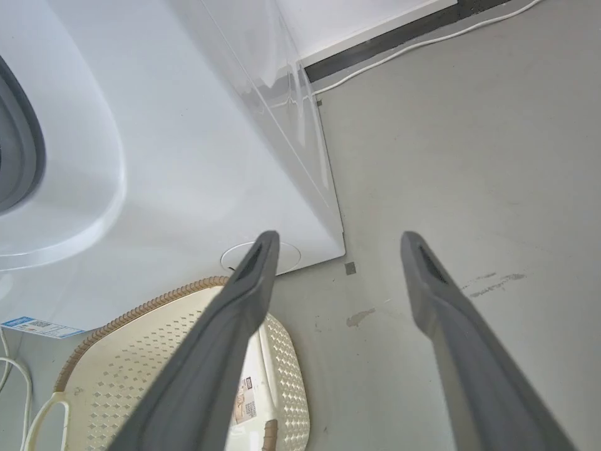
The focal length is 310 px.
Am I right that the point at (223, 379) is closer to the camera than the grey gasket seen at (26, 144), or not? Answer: yes
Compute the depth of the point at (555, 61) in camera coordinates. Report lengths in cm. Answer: I'd estimate 51.7 cm.
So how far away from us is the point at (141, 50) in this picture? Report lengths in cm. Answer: Somewhere near 20.7 cm.
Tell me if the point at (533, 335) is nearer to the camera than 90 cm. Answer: yes
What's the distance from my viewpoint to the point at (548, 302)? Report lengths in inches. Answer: Maybe 14.0 in.
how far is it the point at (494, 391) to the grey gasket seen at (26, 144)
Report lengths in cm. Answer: Somewhere around 37.5 cm.
